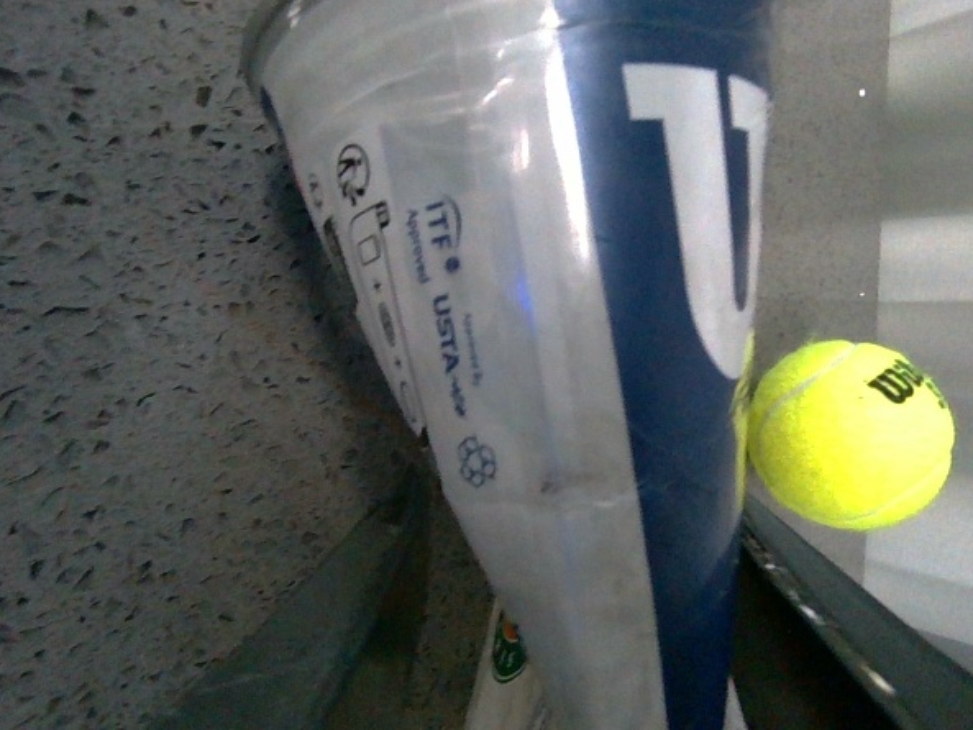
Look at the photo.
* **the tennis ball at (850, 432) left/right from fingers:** right: 10.2 cm
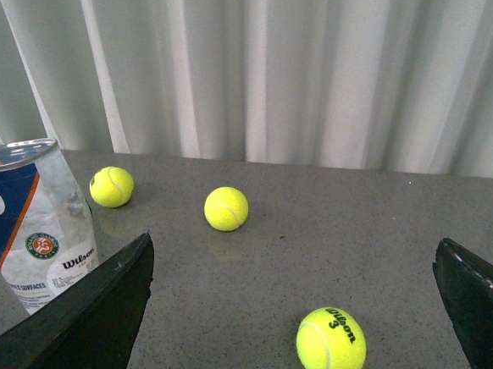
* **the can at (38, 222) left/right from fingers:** left: 20.0 cm
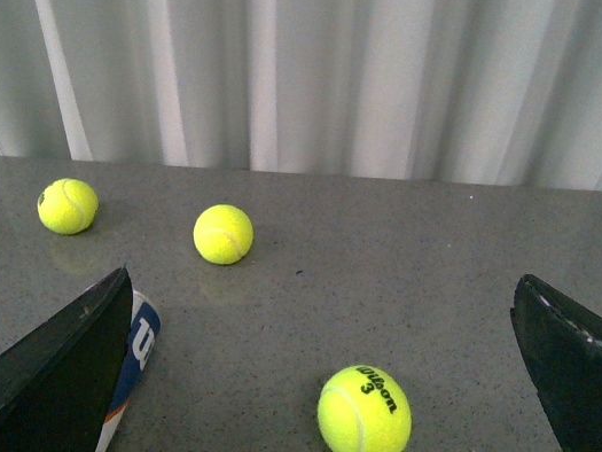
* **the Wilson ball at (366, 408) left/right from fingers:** right: 5.1 cm
